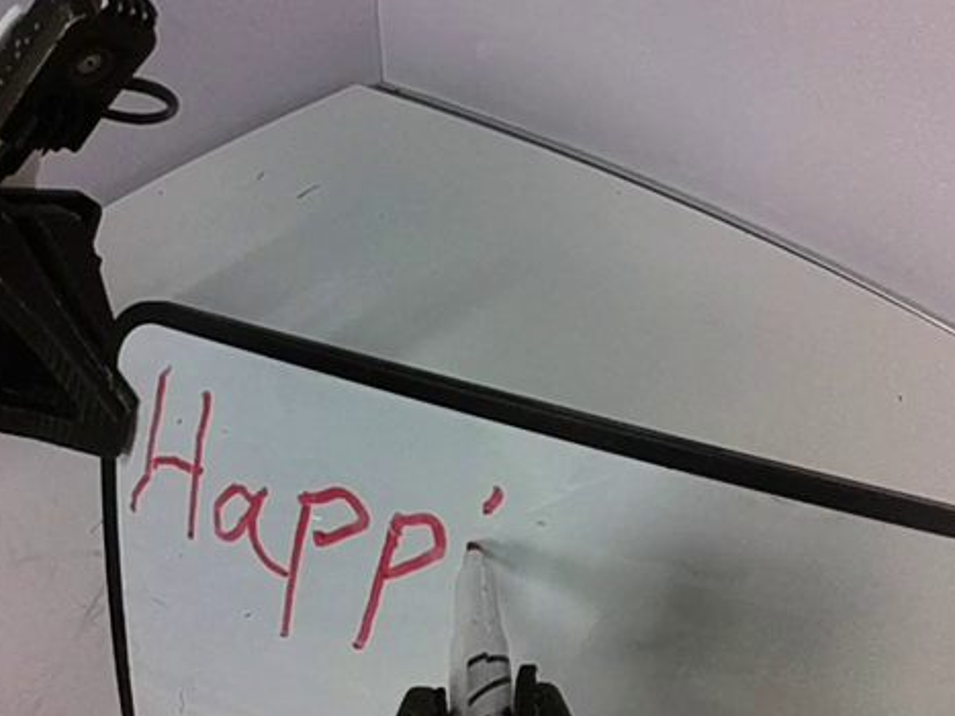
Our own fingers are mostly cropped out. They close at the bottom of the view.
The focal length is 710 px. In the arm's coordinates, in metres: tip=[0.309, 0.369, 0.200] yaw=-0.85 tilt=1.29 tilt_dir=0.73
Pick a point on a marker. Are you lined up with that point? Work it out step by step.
Marker: pixel (479, 647)
Where the gripper would land if lowered vertically: below the image
Error right in the image ≈ -0.002 m
Error up in the image ≈ 0.014 m
Image right, in the arm's axes = (cos(yaw), sin(yaw)) = (cos(-0.85), sin(-0.85)) = (0.660, -0.751)
Image up, in the arm's axes = (-sin(yaw), cos(yaw)) = (0.751, 0.660)
Move = error right × image right + error up × image up = -0.002 × (0.660, -0.751) + 0.014 × (0.751, 0.660) = (0.009, 0.011) m
Target = tip + move = (0.309, 0.369) + (0.009, 0.011) = (0.318, 0.380) m
Distance to move = √(0.009² + 0.011²) = 0.014 m
Lined up (within 0.02 m)? 0.014 < 0.02, so yes
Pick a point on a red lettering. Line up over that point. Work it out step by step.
Red lettering: pixel (293, 541)
Where the gripper would land if lowered vertically: below the image
Error right in the image ≈ -0.048 m
Error up in the image ≈ 0.057 m
Image right, in the arm's axes = (cos(yaw), sin(yaw)) = (cos(-0.85), sin(-0.85)) = (0.660, -0.751)
Image up, in the arm's axes = (-sin(yaw), cos(yaw)) = (0.751, 0.660)
Move = error right × image right + error up × image up = -0.048 × (0.660, -0.751) + 0.057 × (0.751, 0.660) = (0.011, 0.074) m
Target = tip + move = (0.309, 0.369) + (0.011, 0.074) = (0.320, 0.443) m
Distance to move = √(0.011² + 0.074²) = 0.075 m
Already lined up (within 0.02 m)? 0.075 ≥ 0.02, so no
